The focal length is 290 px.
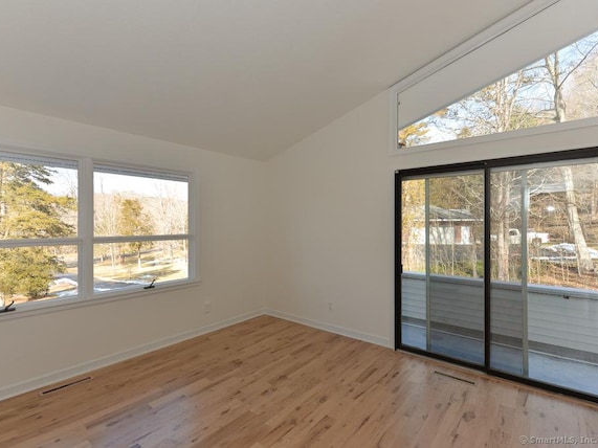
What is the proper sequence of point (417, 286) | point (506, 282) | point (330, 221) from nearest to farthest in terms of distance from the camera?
point (506, 282) < point (417, 286) < point (330, 221)

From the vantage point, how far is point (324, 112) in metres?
3.77

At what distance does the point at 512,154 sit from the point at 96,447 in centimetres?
403

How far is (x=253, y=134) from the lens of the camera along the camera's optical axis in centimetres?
385

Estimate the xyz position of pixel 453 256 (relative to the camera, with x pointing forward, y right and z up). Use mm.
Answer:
(3156, 1648, -352)

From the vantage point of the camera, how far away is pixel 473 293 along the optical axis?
303 centimetres

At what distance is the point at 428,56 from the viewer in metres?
3.16

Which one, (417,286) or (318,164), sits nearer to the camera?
(417,286)

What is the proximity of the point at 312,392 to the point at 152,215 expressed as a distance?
2.62 m

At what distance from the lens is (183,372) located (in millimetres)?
2863

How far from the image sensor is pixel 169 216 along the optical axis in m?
3.64

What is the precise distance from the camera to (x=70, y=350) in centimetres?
275

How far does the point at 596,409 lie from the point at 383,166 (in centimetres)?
281

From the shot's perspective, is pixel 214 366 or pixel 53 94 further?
pixel 214 366

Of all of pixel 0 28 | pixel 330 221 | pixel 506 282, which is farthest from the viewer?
pixel 330 221

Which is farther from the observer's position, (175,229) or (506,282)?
(175,229)

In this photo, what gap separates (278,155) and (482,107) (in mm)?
2743

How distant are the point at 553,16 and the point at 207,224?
419 centimetres

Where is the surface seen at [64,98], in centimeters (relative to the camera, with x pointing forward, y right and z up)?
(246, -200, 106)

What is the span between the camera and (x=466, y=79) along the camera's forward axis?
3139mm

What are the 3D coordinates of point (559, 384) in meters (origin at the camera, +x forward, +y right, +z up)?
(2.56, 2.24, -1.38)

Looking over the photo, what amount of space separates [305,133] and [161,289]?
9.19 ft

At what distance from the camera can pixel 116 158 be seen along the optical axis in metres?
3.08
